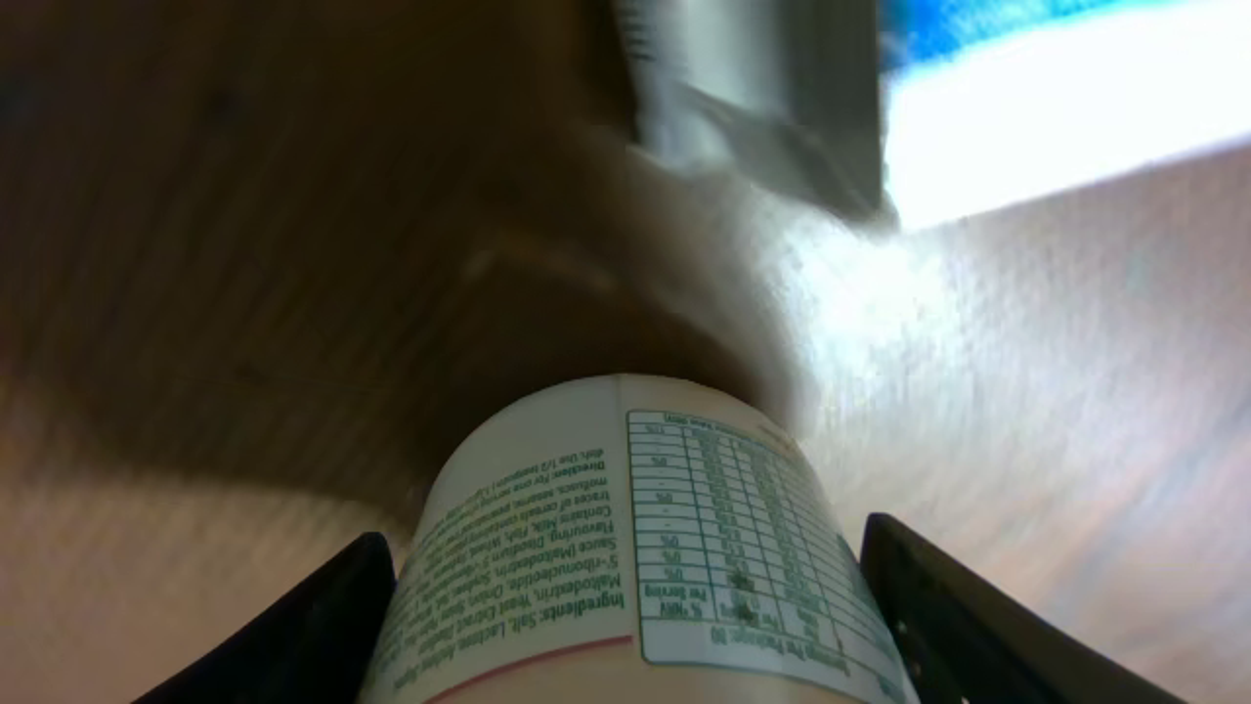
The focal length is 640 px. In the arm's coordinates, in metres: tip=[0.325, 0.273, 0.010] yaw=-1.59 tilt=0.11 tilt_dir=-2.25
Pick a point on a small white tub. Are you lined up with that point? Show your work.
Small white tub: at (634, 511)
Going straight down, the gripper lands at: (609, 489)
Error right in the picture ≈ 0.002 m
Error up in the picture ≈ 0.026 m, ignoring height (the point only appears below the landing spot because of the viewpoint)
Picture right, in the arm's axes = (cos(yaw), sin(yaw)) = (cos(-1.59), sin(-1.59)) = (-0.019, -1.000)
Picture up, in the arm's axes = (-sin(yaw), cos(yaw)) = (1.000, -0.019)
Move = error right · picture right + error up · picture up = 0.002 · (-0.019, -1.000) + 0.026 · (1.000, -0.019) = (0.026, -0.002) m
Target = tip + move = (0.325, 0.273) + (0.026, -0.002) = (0.351, 0.271) m
Length of the move = √(0.026² + (-0.002)²) = 0.026 m
Lined up (within 0.02 m)? 0.026 ≥ 0.02, so no
